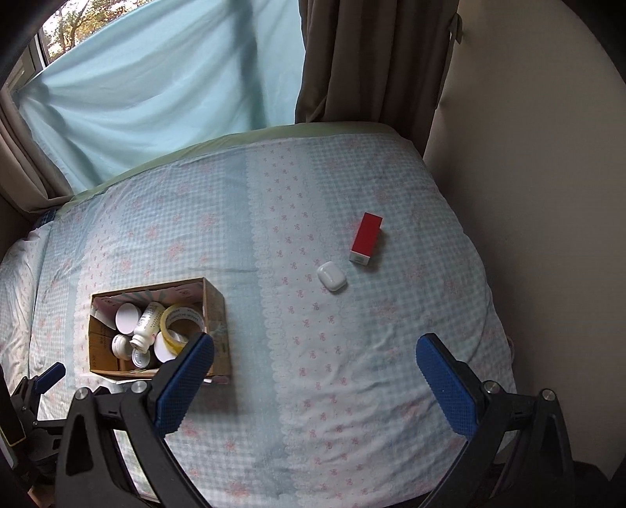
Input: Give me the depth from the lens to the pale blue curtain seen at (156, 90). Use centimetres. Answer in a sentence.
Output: The range from the camera to the pale blue curtain is 57.9 cm.
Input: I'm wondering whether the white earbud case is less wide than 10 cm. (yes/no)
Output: Yes
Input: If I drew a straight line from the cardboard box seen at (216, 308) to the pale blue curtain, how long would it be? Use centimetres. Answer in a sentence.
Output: The distance separating the cardboard box seen at (216, 308) and the pale blue curtain is roughly 88.5 cm.
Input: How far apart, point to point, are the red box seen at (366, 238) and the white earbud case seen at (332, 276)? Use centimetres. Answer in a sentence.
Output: The segment joining the red box seen at (366, 238) and the white earbud case has a length of 10.5 cm.
